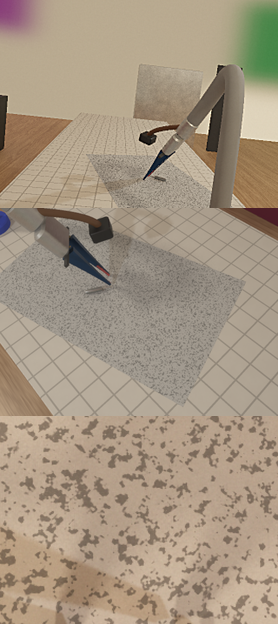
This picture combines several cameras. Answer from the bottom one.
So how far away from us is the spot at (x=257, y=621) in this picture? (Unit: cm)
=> The camera is 12.2 centimeters from the spot at (x=257, y=621).
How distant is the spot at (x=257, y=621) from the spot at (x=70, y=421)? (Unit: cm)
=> Somewhere around 8.0 centimeters.
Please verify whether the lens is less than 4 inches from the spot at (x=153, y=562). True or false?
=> False.
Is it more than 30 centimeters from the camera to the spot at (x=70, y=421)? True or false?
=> False.
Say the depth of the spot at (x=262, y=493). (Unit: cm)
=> I'd say 13.1 centimeters.
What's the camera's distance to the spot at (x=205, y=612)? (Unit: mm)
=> 120 millimeters.
